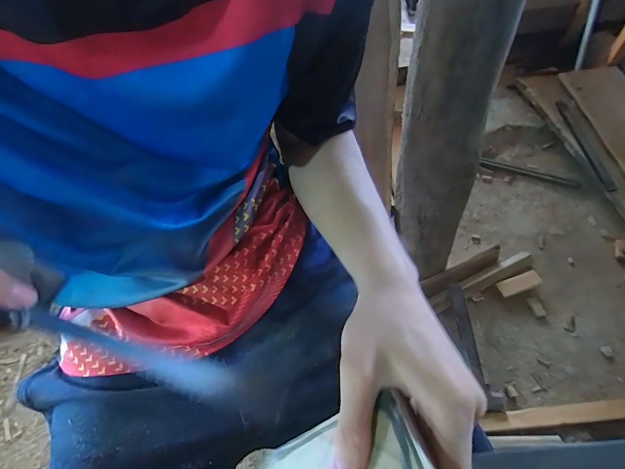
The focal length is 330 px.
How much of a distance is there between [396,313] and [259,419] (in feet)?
0.66

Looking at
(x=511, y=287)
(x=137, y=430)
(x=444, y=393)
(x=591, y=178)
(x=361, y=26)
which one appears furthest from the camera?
(x=591, y=178)

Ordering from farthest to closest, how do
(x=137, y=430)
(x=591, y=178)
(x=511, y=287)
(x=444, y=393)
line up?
(x=591, y=178), (x=511, y=287), (x=137, y=430), (x=444, y=393)

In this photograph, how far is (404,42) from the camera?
692mm

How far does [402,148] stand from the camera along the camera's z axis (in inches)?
31.98

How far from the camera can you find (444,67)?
0.71m

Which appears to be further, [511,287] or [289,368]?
[511,287]

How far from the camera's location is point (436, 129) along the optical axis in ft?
2.61

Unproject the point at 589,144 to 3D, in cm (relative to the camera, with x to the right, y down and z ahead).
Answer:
(100.5, -32.9, 124.7)

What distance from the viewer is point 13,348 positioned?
3.669 ft

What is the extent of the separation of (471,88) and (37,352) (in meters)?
1.58

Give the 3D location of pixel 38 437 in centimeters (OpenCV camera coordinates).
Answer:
(-84.9, 62.8, 96.7)

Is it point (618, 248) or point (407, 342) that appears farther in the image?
point (618, 248)

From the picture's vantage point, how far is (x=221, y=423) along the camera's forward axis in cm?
32.0

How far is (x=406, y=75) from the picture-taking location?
2.381 ft

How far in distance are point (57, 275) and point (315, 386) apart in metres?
0.25

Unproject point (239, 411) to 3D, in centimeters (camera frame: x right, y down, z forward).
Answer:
(-7.4, 17.7, 32.3)

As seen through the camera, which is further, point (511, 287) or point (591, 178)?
point (591, 178)

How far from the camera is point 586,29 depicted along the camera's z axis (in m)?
1.50

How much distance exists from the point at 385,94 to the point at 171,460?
2.395ft

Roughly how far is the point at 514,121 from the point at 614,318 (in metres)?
0.96

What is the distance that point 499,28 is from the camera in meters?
0.67

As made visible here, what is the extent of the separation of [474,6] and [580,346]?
3.075 ft
